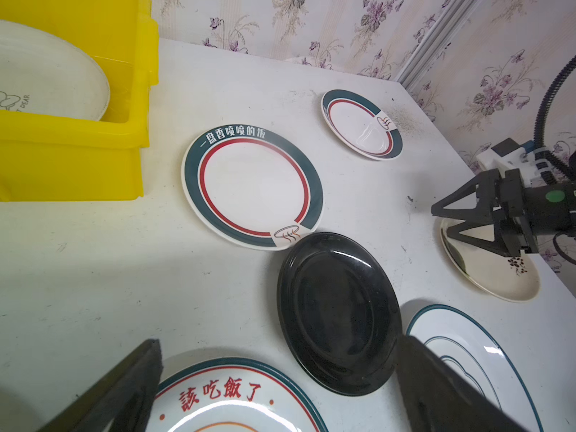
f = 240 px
Query: Nudging the yellow plastic bin located at <10, 156> so it sits further from the image's vertical centre line means moving it which way, right or left?
Result: left
Query: If this photo were rotated 180 degrees, would the yellow plastic bin located at <10, 156> end up right of centre?
Result: yes
